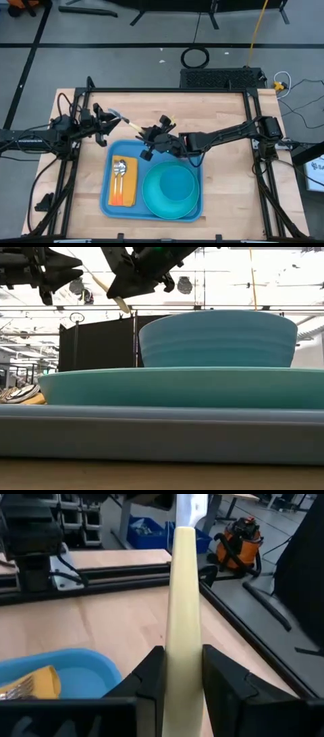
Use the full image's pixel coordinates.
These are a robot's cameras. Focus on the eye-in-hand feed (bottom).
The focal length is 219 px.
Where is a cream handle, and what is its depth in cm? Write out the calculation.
Position in the image: (183, 609)
Endpoints: (166, 631), (200, 632)
Size in the image = sqrt((200 - 166)**2 + (632 - 631)**2) = 34 px
True size ~ 1.6 cm
Distance from the camera = focal length * true size / size in the image = 219 * 1.6 / 34 = 10.3 cm
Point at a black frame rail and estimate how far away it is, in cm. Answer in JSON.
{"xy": [111, 571], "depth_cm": 50.2}
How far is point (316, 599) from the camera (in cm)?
193.6
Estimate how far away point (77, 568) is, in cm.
47.2
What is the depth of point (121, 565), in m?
0.55
